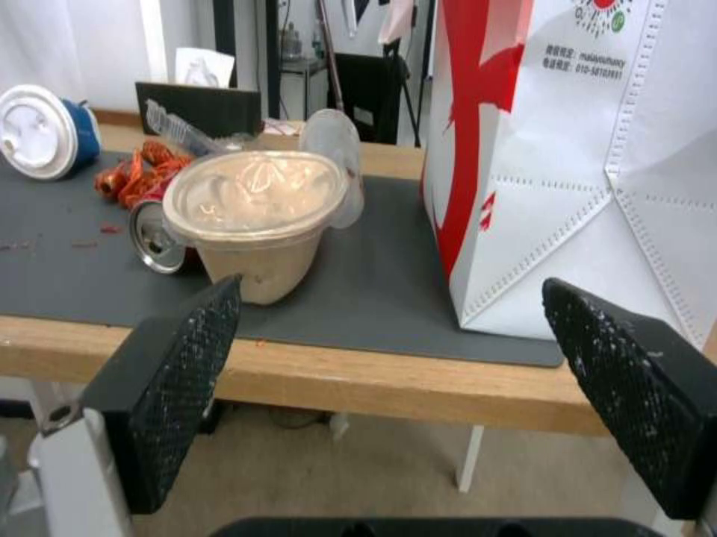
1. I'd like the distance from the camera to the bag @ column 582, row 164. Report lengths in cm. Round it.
24 cm.
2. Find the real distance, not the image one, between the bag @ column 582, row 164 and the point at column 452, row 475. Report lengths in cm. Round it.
116 cm.
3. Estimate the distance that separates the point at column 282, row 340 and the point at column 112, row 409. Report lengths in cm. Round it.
20 cm.
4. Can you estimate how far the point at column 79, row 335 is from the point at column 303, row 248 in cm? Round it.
17 cm.
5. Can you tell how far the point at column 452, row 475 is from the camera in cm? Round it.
122 cm.
